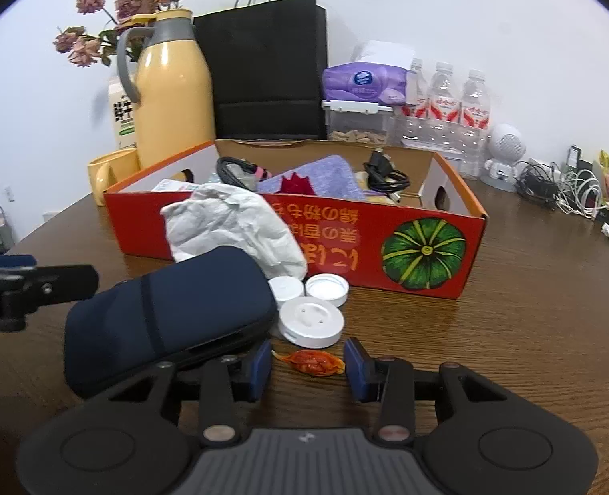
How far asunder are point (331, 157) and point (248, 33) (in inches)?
13.32

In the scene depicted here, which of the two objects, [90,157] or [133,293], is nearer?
[133,293]

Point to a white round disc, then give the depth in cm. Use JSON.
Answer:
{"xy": [310, 321], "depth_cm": 17.2}

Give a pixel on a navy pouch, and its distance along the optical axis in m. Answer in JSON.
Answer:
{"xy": [168, 315], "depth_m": 0.146}

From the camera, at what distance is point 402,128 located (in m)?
0.50

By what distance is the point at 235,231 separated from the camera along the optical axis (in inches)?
8.04

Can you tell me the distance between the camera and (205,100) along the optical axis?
1.368 ft

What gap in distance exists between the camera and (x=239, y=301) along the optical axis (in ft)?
0.52

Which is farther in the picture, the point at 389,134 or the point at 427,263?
the point at 389,134

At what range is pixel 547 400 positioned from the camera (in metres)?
0.12

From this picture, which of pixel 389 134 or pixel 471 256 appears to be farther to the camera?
pixel 389 134

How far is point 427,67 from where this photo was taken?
47.1cm

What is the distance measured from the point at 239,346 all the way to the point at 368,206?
0.11 metres

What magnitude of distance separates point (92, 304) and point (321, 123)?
0.44 metres

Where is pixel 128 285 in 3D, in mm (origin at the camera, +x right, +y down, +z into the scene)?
(-112, 22, 164)

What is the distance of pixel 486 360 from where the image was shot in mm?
154

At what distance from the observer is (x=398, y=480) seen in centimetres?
3.8

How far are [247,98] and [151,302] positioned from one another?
17.77 inches

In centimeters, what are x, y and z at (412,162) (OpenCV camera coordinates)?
(14.3, -11.6, 37.0)

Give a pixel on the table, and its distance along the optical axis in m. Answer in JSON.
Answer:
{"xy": [527, 327], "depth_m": 0.175}
